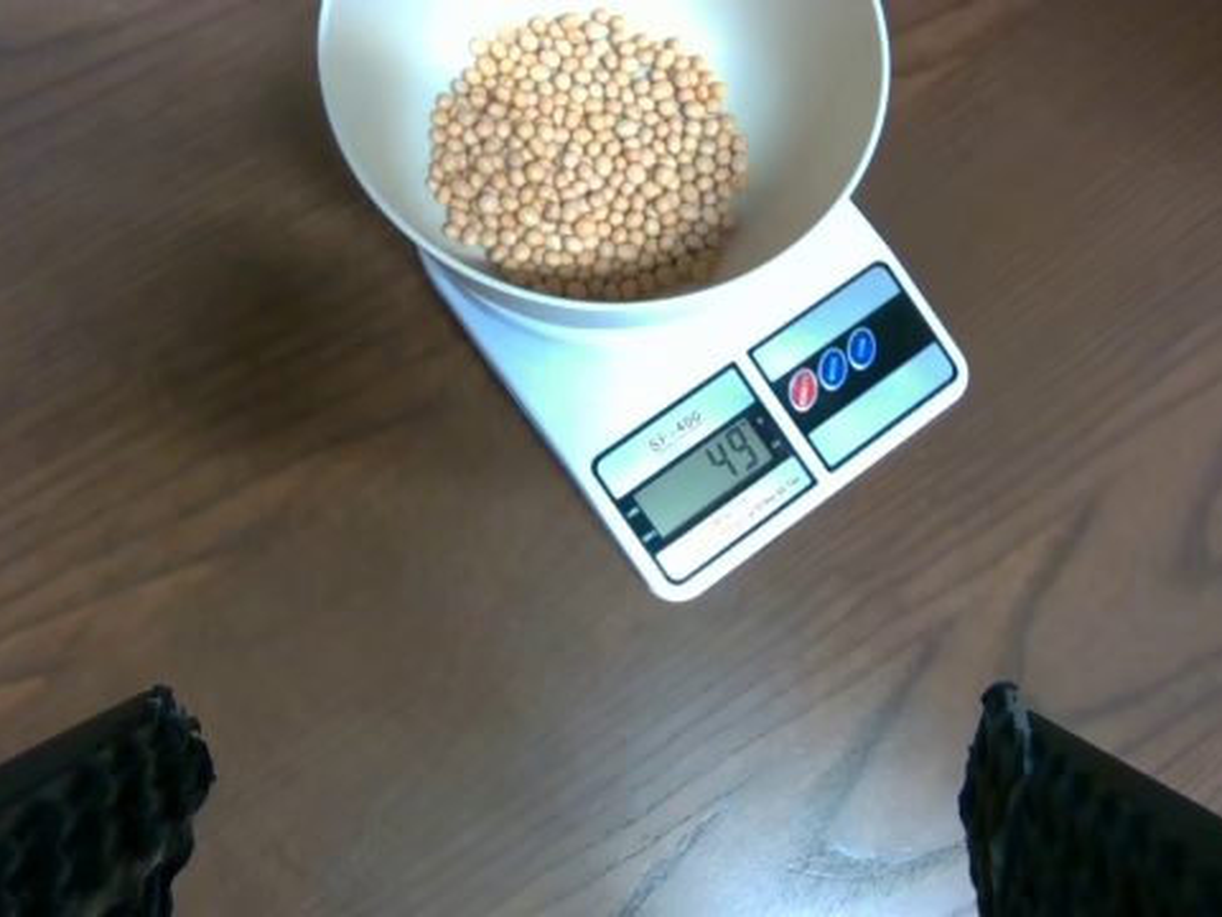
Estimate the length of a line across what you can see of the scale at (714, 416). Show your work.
Physical size ≈ 15.0 cm
Edge pixels: (545, 437), (857, 212)
Size in the image = √((857 − 545)² + (437 − 212)²) = 385 px
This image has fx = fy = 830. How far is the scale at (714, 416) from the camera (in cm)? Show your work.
Depth = focal length × physical size / size in the image = 830 × 15.0 / 385 = 32.3 cm
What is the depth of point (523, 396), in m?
0.301
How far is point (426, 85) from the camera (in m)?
0.290
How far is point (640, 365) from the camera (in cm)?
30.4
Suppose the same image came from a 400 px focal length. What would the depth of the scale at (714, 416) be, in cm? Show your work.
Depth = focal length × physical size / size in the image = 400 × 15.0 / 385 = 15.6 cm
